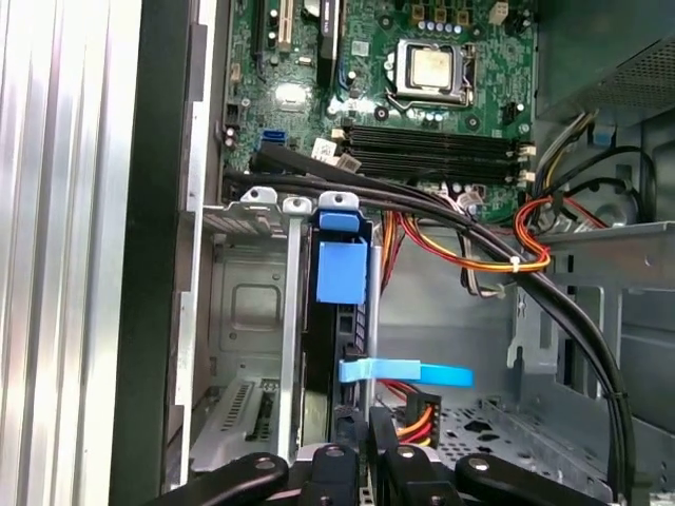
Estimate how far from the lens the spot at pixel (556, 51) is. It's about 32.4 centimetres away.
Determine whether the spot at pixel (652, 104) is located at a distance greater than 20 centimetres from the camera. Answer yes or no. yes
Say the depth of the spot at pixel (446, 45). Approximately 32.9 centimetres.
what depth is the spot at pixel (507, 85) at The spot at pixel (507, 85) sits about 33.9 centimetres away.
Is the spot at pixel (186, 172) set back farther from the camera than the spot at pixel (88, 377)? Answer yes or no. no
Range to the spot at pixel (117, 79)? The camera is 32.5 centimetres from the spot at pixel (117, 79).
